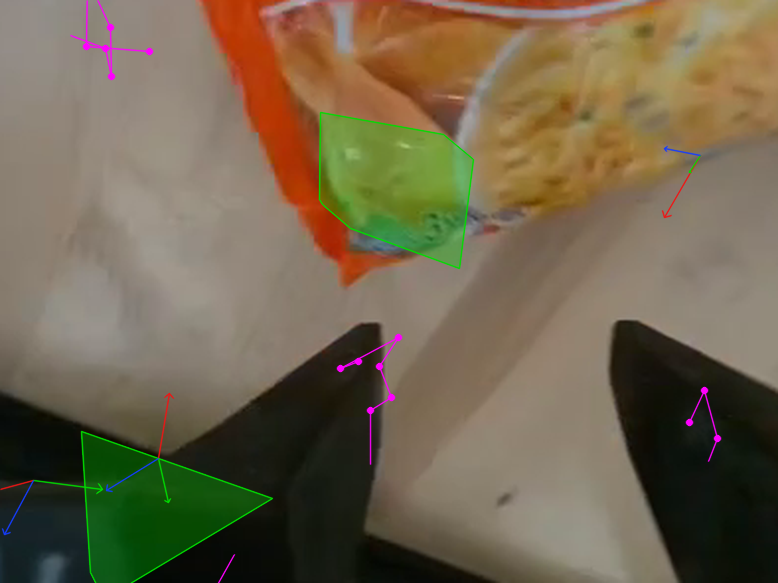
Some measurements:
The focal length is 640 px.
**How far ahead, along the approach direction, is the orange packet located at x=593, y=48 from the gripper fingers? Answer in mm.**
20

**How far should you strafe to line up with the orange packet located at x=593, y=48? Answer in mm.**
17 to the right

